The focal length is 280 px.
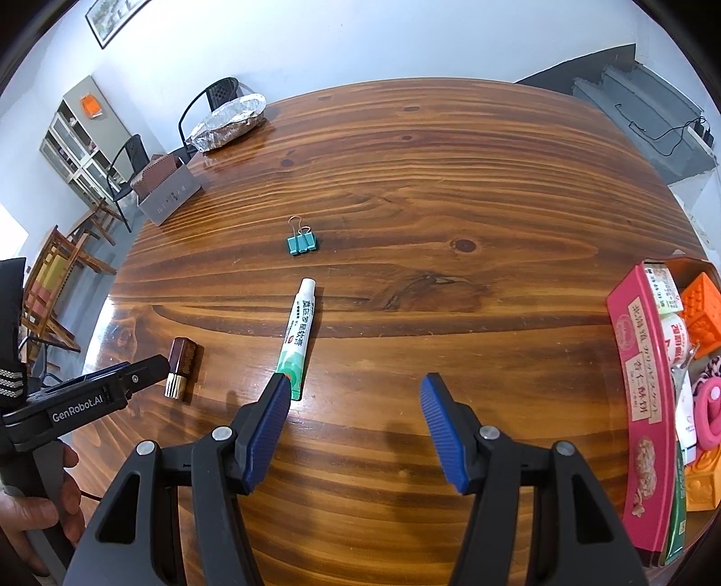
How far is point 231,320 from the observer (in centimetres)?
24.1

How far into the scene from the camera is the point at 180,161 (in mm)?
354

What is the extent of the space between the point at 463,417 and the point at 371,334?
0.406 ft

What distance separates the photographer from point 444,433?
0.085m

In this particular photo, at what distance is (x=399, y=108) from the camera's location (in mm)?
372

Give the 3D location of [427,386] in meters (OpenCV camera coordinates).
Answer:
(0.031, 0.034, 0.113)

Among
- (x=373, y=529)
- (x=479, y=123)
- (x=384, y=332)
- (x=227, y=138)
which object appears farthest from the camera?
(x=227, y=138)

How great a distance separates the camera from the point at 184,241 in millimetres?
327

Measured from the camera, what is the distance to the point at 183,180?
14.33 inches

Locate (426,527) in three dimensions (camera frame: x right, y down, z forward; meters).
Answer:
(0.046, 0.141, 0.133)

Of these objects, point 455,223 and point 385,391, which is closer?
point 385,391

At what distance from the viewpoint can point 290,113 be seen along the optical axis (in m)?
0.460

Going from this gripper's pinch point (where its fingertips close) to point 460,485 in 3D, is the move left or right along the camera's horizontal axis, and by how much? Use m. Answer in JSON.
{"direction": "right", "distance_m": 0.029}

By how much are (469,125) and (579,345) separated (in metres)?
0.333

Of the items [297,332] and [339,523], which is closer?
[339,523]

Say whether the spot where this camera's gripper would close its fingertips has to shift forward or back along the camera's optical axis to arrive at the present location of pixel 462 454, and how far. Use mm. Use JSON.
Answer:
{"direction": "back", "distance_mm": 59}

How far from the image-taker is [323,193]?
29.5cm

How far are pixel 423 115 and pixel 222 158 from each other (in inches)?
14.51

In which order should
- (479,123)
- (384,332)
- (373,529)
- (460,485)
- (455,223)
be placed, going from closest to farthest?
(460,485) < (373,529) < (384,332) < (455,223) < (479,123)

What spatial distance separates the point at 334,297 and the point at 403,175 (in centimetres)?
16.6

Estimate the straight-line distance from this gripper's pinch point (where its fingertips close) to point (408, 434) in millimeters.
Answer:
68

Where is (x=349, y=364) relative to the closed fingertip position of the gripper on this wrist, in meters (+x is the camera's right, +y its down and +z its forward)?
(-0.005, 0.005, 0.068)

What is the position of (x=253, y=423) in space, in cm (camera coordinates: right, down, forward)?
(-3.4, 3.8, 8.2)

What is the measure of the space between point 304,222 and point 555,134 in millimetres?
404

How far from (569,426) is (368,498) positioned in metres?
0.148

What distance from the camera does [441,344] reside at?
0.621 feet

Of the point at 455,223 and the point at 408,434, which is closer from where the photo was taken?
the point at 408,434
